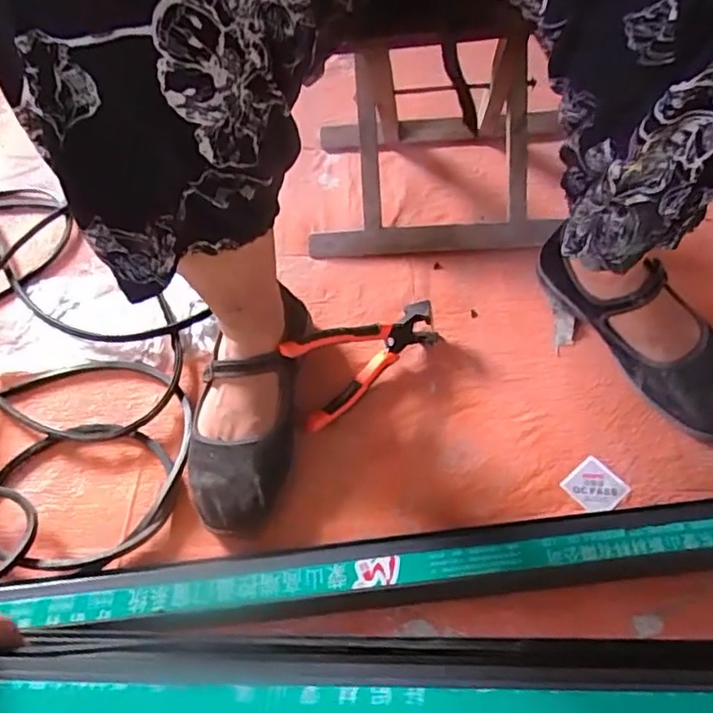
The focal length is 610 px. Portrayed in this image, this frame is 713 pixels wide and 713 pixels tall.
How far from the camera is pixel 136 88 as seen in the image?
0.828 feet

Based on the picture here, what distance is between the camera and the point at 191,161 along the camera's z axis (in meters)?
0.300

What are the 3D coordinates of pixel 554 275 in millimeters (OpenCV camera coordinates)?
(201, -82, 618)

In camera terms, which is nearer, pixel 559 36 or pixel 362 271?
pixel 559 36

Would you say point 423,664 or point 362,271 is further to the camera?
point 362,271

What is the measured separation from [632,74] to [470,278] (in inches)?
15.62

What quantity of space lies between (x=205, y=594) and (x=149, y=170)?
0.293 meters

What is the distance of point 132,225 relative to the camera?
331mm

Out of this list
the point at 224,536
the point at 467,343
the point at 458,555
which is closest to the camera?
the point at 458,555

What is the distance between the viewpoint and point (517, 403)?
57.9cm

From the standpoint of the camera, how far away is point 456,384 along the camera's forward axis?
1.968 feet

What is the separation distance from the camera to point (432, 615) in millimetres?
476

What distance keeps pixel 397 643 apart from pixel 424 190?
549 millimetres

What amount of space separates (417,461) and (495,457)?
70mm

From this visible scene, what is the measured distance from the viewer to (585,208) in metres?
0.357

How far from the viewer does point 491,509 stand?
521 millimetres

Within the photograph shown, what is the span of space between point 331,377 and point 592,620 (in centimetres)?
30.6

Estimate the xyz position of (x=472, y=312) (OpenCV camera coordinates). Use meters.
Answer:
(0.124, -0.047, 0.651)

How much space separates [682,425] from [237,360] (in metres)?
0.399

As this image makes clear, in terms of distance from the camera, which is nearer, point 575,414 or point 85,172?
point 85,172

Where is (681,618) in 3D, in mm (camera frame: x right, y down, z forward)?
(237, 191, 446)

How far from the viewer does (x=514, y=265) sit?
672mm

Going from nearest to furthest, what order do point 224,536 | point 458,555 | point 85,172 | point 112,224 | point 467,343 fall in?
point 85,172 < point 112,224 < point 458,555 < point 224,536 < point 467,343
